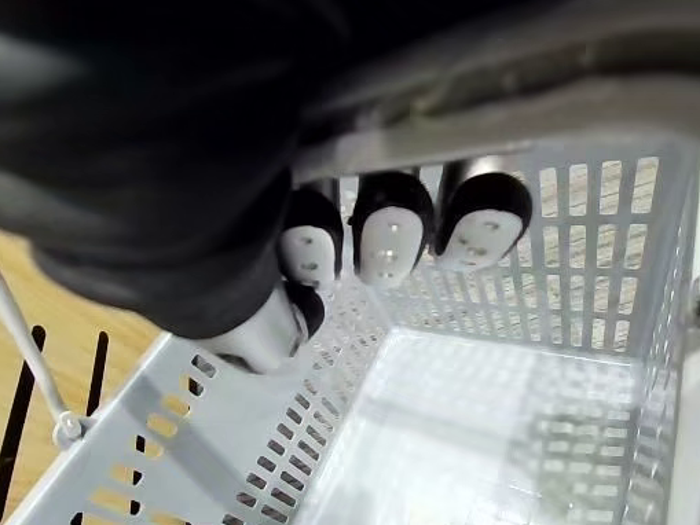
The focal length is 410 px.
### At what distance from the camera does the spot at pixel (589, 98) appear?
2.1 in.

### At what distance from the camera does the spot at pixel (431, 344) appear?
14.6 in.

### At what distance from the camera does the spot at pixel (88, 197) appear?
2.0 in.

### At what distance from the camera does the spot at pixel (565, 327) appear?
11.9 in.

